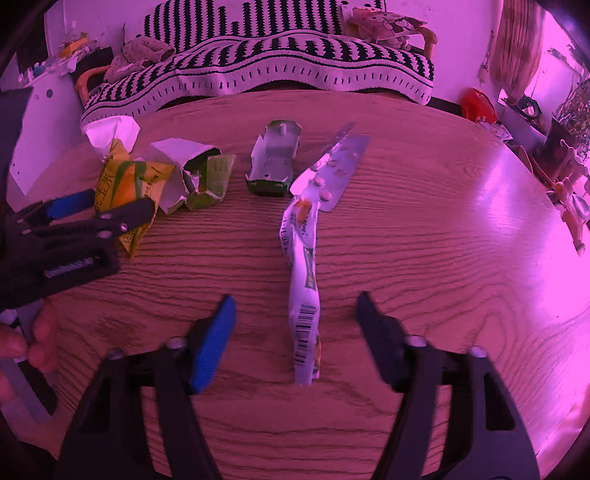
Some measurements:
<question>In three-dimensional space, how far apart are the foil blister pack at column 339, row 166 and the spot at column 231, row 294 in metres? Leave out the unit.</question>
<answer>0.140</answer>
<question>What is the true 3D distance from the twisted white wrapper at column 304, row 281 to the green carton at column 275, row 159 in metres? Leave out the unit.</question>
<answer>0.099</answer>
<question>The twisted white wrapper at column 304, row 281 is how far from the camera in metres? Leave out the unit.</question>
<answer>0.115</answer>
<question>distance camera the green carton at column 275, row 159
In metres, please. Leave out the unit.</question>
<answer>0.164</answer>
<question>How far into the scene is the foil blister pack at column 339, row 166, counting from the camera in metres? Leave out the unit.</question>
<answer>0.192</answer>
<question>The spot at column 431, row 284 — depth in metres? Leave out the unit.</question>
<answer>0.129</answer>
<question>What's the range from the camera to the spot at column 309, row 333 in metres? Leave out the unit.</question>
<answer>0.101</answer>
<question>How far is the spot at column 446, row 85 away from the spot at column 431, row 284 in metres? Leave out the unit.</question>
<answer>2.078</answer>
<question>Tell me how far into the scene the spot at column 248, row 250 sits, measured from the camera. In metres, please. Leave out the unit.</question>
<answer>0.146</answer>
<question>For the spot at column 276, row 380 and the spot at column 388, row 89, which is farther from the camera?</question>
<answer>spot at column 388, row 89</answer>
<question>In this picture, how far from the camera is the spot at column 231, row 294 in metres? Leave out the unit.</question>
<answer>0.129</answer>
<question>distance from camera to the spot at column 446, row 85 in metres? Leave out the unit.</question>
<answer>1.217</answer>
